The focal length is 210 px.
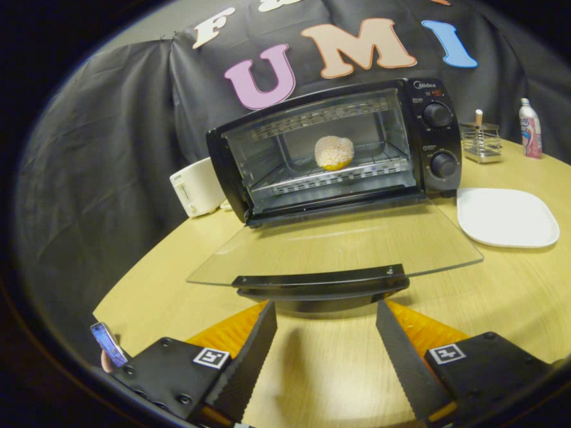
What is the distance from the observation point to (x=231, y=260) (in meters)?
0.299

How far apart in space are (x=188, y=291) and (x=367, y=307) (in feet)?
0.799

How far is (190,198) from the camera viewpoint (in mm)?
575

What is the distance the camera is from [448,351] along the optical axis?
0.046 meters

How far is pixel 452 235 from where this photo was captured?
17.7 centimetres

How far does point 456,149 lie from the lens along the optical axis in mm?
189

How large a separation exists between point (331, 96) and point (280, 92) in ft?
1.870

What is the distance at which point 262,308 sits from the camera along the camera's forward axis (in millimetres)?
131

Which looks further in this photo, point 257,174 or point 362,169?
point 257,174

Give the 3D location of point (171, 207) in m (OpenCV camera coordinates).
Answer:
(-0.527, -0.038, 0.865)

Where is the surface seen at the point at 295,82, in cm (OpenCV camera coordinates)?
(0.6, -54.1, 61.6)

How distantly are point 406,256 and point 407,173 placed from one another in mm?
146

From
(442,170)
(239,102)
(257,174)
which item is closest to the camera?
(442,170)

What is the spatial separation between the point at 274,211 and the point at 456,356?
30.4 centimetres

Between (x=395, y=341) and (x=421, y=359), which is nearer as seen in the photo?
(x=421, y=359)

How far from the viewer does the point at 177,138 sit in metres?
0.871

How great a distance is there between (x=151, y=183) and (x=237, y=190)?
27.88 inches

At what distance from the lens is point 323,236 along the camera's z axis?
0.274m

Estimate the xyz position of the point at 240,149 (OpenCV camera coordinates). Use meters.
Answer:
(-0.076, -0.117, 0.319)

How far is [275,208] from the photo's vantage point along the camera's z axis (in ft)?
1.077

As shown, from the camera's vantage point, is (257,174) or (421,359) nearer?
(421,359)

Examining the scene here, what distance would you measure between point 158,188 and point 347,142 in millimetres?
848

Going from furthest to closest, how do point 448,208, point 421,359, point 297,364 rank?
point 448,208
point 297,364
point 421,359
